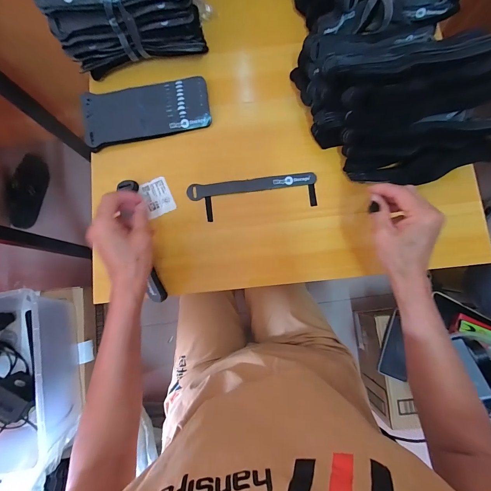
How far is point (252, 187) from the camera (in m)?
0.431
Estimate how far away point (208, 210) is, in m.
0.428
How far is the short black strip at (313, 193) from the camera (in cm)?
42.7
